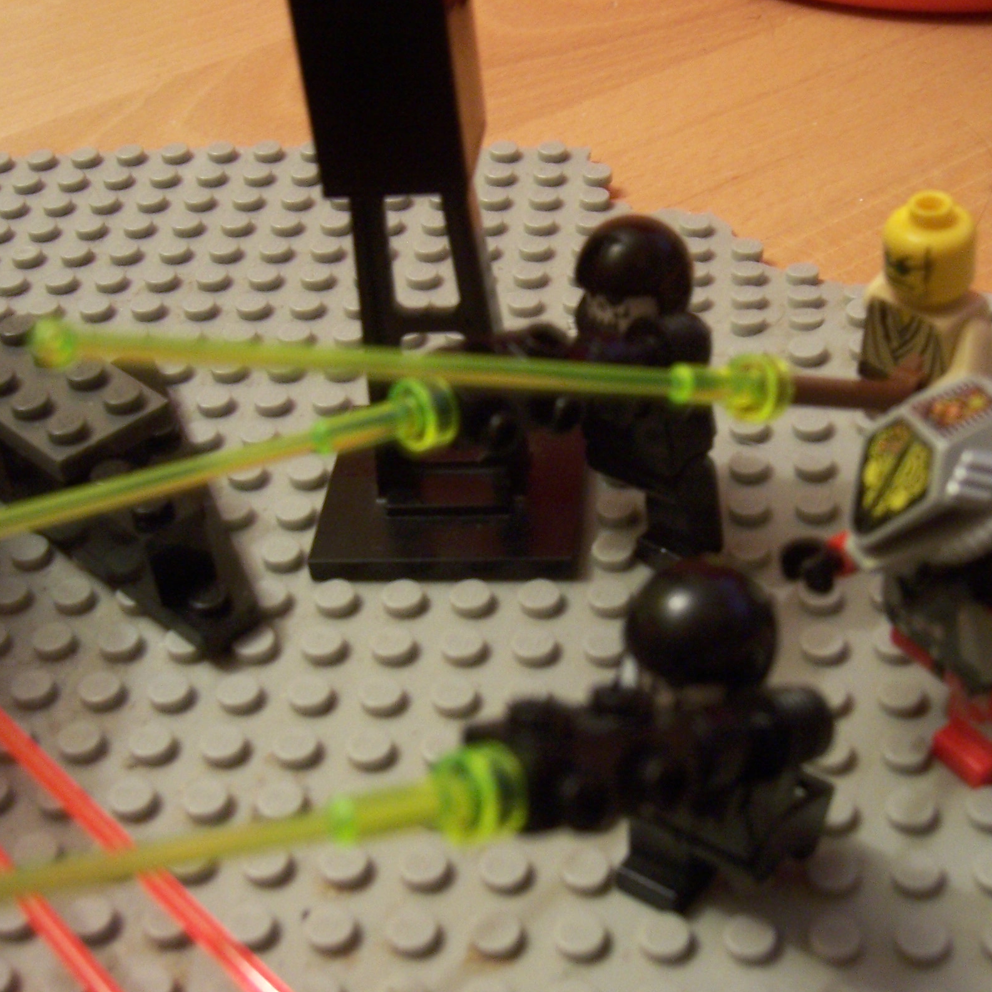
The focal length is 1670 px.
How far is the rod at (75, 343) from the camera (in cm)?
17.0
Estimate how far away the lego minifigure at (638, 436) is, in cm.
19.2
